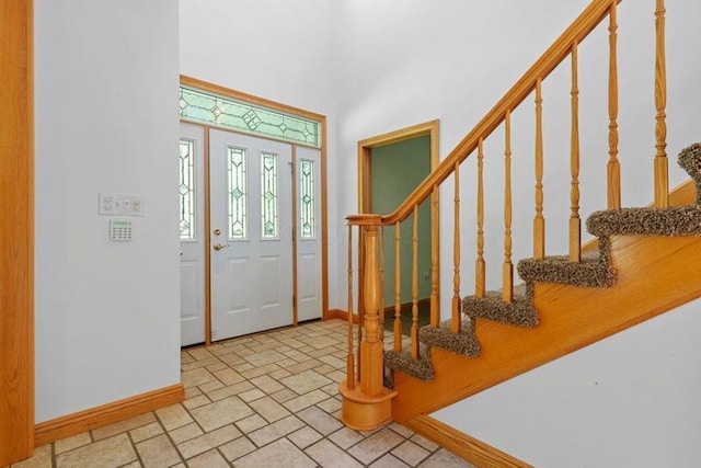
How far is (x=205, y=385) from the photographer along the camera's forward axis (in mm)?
2344

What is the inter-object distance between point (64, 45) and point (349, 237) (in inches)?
69.9

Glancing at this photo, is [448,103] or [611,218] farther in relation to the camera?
[448,103]

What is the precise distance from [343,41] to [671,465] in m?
4.15

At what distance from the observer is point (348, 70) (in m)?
3.80

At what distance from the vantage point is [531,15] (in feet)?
7.87

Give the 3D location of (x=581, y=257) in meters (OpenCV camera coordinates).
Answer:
(0.84, 0.08, 1.26)

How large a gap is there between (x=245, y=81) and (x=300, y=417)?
9.61 feet

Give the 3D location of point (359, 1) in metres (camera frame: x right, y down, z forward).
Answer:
(0.10, -2.43, 3.62)

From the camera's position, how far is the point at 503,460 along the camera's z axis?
151cm

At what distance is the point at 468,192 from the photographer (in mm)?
2773

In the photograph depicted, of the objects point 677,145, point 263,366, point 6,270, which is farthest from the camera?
point 263,366

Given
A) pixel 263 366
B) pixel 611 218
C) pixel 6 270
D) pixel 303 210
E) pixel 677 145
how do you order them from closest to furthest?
pixel 611 218
pixel 6 270
pixel 677 145
pixel 263 366
pixel 303 210

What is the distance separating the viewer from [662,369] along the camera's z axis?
1.60m

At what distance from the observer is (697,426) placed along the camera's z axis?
1.40 m

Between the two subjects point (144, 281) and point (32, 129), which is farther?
point (144, 281)

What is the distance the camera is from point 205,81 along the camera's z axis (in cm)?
306

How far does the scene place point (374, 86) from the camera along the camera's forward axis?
3.52 metres

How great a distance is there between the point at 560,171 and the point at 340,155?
2.31 m

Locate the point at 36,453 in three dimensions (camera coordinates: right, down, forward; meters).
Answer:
(-1.50, 1.05, 1.65)

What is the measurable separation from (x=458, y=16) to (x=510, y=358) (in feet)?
8.75

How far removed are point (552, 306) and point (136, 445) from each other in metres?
2.00

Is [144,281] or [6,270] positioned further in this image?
[144,281]
